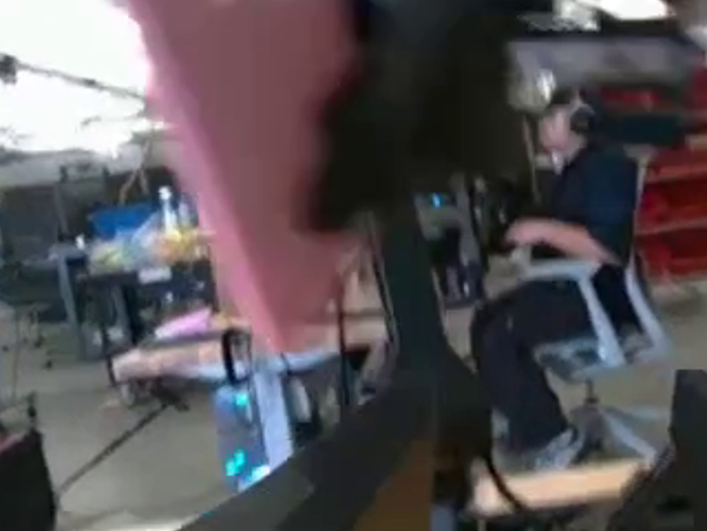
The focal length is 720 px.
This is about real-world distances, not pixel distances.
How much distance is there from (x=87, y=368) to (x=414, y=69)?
16.446 feet

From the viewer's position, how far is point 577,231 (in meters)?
1.990

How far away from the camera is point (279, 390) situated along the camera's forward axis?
7.171 feet

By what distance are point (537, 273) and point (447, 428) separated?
1.626 m

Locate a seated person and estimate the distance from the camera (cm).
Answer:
[568, 259], 200.4 cm

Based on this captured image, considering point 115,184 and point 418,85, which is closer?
point 418,85

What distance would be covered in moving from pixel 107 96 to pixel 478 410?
4.868 m

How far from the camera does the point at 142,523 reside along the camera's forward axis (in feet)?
9.011

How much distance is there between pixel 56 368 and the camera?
486.0cm

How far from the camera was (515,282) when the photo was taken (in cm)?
210.0

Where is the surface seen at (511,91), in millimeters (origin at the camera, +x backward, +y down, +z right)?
(-200, -50, 45)

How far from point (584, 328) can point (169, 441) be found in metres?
2.284

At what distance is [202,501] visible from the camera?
2842 mm

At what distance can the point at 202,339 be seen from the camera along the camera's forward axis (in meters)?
2.112

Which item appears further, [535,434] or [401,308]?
[535,434]

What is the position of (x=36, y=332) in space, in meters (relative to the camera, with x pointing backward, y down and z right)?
(-4.882, 0.426, -1.940)

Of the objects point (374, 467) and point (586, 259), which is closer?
point (374, 467)

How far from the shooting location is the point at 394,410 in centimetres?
8.8
